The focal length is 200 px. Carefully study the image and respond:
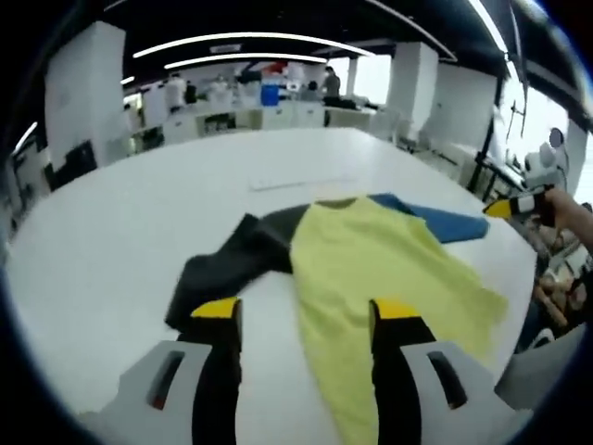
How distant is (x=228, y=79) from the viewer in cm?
454.2

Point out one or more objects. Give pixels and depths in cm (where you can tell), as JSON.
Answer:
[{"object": "blue sleeve", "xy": [435, 221], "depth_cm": 37.9}, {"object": "black sleeve", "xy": [232, 260], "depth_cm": 25.9}, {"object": "white table", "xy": [111, 241]}]

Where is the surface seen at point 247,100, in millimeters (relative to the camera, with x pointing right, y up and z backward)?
(-654, 1367, -1946)

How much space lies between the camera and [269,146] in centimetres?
69.6

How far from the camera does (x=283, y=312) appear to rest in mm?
213

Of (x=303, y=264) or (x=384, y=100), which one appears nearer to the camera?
(x=303, y=264)

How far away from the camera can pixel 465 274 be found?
252mm

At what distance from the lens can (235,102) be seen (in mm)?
1906

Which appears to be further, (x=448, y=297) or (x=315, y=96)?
(x=315, y=96)

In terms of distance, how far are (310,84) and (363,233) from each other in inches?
175.88

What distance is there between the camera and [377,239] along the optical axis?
317 millimetres

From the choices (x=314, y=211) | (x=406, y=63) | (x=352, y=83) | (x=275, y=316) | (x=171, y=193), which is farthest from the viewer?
(x=352, y=83)

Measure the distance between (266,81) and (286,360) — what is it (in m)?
6.210

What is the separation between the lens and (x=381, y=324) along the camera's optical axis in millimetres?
80

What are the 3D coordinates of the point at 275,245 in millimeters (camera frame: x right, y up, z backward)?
(-40, -39, -275)

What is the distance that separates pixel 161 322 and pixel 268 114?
2.248 meters

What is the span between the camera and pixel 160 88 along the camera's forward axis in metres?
1.335

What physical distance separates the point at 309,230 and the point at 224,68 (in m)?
6.539
